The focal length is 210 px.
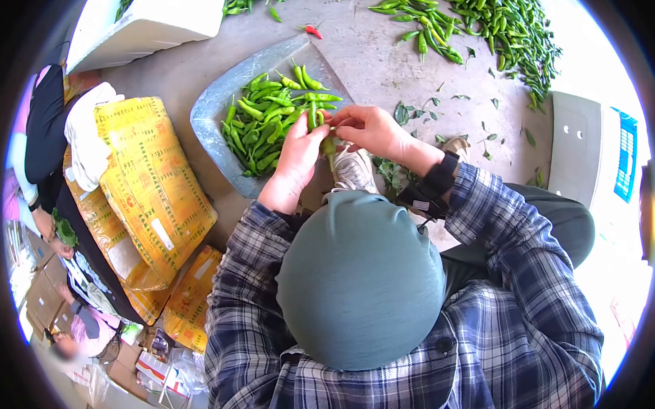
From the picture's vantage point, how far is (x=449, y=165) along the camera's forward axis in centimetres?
24.0

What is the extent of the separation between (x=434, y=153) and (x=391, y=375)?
9.92 inches

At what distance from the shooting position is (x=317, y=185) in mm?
521

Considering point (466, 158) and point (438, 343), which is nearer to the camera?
point (438, 343)

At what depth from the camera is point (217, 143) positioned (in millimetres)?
438

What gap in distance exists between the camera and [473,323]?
129 mm

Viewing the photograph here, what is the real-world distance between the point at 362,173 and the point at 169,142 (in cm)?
52.2

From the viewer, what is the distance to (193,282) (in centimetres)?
50.8

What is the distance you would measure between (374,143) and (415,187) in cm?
8.5

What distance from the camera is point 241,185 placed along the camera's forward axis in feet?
1.48

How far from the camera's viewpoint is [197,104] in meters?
0.36

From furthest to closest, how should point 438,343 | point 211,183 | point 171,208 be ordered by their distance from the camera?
1. point 211,183
2. point 171,208
3. point 438,343

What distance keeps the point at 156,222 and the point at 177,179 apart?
139mm

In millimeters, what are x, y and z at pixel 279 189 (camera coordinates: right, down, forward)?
(-67, -21, 293)

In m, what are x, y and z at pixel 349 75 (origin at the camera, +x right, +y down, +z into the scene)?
(0.049, -0.300, 0.430)

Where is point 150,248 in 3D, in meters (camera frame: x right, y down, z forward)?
(-0.376, 0.087, 0.330)

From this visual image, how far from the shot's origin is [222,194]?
1.954 ft

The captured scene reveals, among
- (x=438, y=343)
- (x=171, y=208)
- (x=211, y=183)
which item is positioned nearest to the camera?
(x=438, y=343)

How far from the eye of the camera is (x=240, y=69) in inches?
14.33

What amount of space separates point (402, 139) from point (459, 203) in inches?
4.42

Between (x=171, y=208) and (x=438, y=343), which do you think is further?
(x=171, y=208)

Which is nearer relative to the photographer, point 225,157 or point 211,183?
point 225,157

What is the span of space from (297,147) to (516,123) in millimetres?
686
